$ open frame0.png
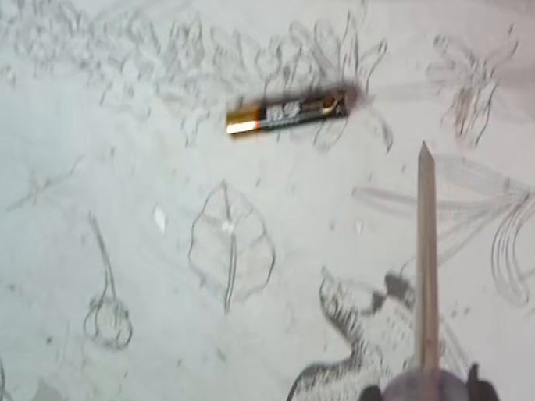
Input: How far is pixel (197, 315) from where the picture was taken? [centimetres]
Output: 23.8
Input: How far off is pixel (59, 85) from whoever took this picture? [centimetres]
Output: 21.7
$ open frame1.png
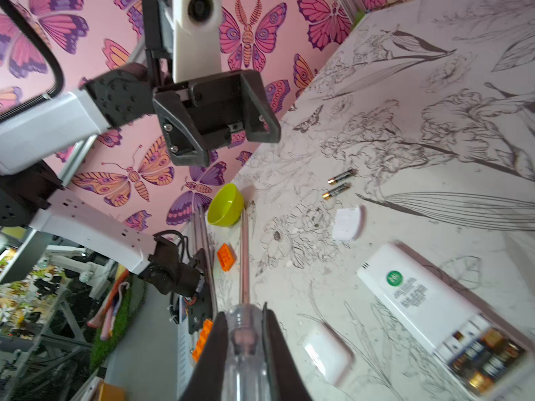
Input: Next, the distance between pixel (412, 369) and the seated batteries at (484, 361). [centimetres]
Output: 5.6
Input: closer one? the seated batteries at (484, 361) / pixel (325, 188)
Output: seated batteries at (484, 361)
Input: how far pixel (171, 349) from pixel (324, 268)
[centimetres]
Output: 39.9
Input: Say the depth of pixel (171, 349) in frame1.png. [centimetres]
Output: 49.1
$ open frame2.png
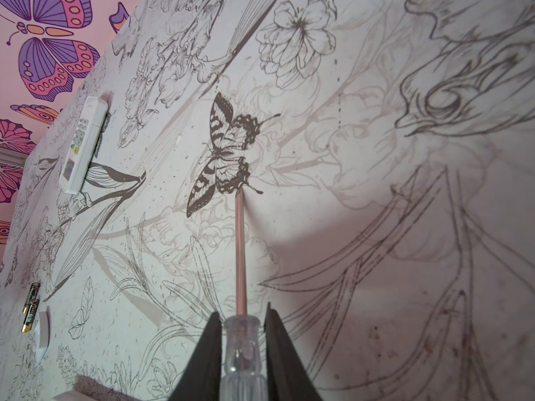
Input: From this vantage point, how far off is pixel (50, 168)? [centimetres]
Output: 41.1
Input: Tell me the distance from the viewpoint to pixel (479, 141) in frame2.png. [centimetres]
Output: 8.9
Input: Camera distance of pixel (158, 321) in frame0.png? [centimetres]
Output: 24.3
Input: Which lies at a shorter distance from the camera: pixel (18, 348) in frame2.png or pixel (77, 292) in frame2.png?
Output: pixel (77, 292) in frame2.png
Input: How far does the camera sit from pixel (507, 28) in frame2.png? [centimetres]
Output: 9.1
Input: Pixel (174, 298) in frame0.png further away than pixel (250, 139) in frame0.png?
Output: yes
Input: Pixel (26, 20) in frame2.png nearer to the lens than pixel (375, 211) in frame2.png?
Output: no
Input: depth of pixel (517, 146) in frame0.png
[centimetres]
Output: 18.1
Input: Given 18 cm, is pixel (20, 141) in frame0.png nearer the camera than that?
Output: no
